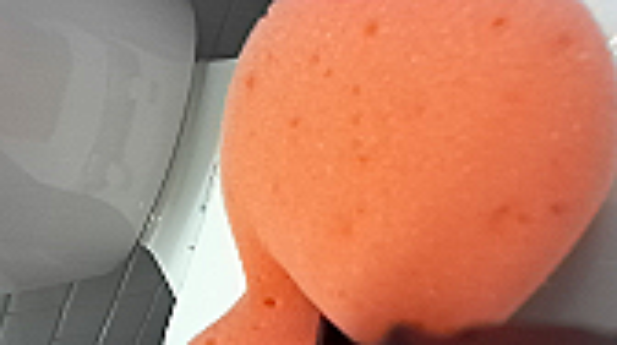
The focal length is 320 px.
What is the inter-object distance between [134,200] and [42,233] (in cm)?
7.8

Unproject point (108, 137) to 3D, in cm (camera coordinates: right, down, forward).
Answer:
(-16.7, -3.3, 27.9)

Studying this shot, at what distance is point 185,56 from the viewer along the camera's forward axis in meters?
0.305

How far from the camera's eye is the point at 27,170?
252 mm

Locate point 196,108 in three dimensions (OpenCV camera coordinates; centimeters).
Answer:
(-10.1, -6.6, 31.5)

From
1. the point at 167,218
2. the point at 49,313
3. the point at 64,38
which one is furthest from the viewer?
the point at 49,313

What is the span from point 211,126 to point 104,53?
102 mm

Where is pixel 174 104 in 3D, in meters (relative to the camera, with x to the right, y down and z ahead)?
(-0.119, -0.067, 0.304)

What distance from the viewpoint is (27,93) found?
233mm

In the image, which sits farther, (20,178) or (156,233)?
(156,233)

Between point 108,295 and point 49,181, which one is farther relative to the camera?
point 108,295

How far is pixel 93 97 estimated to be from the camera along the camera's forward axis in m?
0.263

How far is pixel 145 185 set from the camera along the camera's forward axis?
0.312 metres

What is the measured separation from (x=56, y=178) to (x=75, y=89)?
0.076 meters

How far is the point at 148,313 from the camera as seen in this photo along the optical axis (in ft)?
2.258

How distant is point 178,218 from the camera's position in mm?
314

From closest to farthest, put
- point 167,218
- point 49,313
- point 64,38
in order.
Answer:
1. point 64,38
2. point 167,218
3. point 49,313

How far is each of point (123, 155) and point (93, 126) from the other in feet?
0.114

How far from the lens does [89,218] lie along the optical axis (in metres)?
0.299

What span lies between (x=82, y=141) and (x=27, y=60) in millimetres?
68

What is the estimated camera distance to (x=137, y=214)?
32.4 centimetres

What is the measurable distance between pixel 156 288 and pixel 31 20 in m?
0.576
